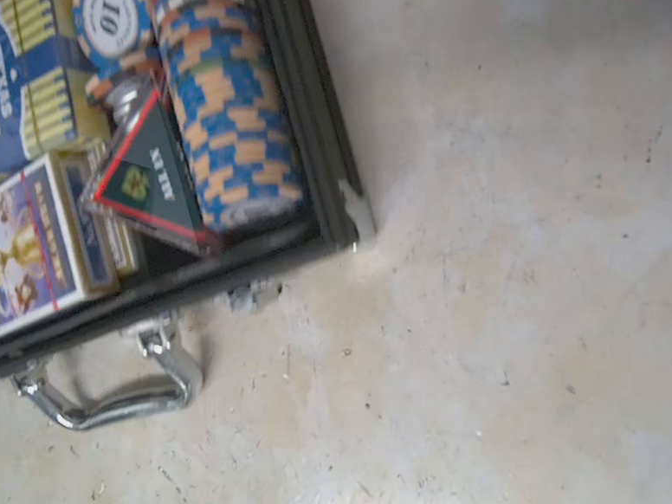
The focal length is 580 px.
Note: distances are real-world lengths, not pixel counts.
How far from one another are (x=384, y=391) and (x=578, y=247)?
0.086 metres

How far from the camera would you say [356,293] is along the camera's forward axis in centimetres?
22.3

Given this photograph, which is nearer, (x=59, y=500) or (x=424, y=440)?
(x=424, y=440)

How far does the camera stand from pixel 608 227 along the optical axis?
17.6 cm

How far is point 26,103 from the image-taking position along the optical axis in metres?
0.228

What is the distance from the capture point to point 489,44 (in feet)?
0.608

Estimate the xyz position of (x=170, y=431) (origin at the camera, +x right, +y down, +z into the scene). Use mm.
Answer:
(-80, 80, 285)

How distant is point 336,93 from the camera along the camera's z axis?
8.48 inches

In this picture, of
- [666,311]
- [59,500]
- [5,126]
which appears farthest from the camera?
[59,500]

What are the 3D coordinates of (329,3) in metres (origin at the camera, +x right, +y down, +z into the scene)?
(-0.002, -0.087, 0.212)

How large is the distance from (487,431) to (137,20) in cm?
18.1

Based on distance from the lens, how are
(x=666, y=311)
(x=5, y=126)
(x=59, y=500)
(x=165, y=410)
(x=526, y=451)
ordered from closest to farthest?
(x=666, y=311) < (x=526, y=451) < (x=5, y=126) < (x=165, y=410) < (x=59, y=500)

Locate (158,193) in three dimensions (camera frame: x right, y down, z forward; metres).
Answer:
(-0.064, -0.020, 0.208)

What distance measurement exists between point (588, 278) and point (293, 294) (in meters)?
0.112

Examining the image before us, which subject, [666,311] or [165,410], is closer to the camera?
[666,311]

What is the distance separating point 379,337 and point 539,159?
8.3 centimetres

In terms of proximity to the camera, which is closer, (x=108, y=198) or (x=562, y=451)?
(x=562, y=451)

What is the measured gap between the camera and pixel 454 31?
19.1cm

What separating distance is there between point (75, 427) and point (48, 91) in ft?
0.535

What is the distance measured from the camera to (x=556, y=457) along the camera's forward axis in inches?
7.62

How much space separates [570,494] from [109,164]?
0.632 ft

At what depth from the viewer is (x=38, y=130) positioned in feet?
0.743

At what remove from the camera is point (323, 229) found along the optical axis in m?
0.190
